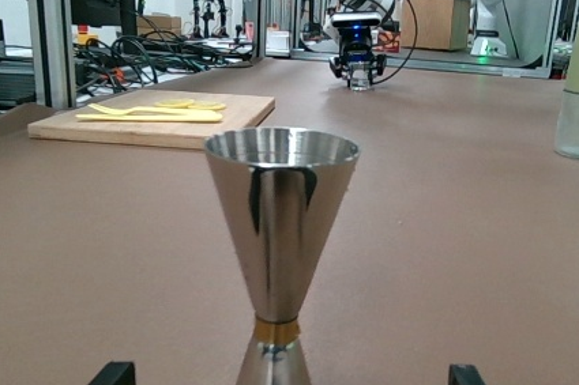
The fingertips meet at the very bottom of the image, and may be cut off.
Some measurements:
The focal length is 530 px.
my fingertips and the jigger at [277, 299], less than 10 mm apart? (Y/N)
N
